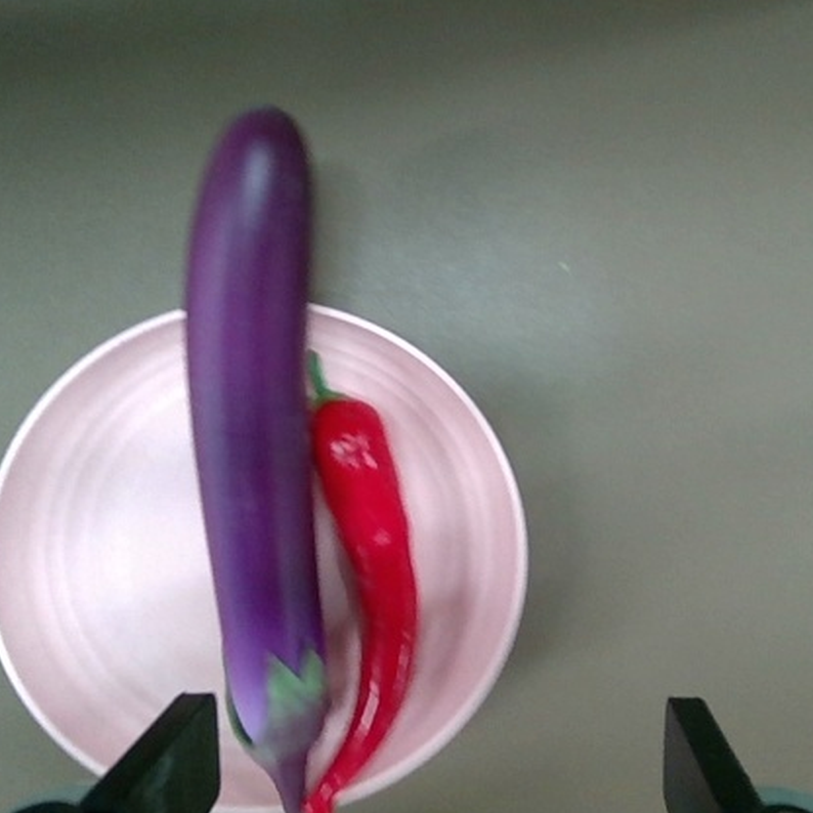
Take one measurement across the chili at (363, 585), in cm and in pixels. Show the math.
True span ~ 14.5 cm
Edge pixels: (360, 775), (366, 404)
Span in the image = sqrt((366 - 360)**2 + (775 - 404)**2) = 371 px
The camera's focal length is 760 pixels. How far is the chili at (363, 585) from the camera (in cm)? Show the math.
Distance from the camera = focal length * true span / span in the image = 760 * 14.5 / 371 = 29.7 cm
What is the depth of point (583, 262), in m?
0.32
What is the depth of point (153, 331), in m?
0.27
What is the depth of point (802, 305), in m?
0.34
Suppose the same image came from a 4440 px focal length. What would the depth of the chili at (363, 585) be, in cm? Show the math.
Distance from the camera = focal length * true span / span in the image = 4440 * 14.5 / 371 = 173.5 cm
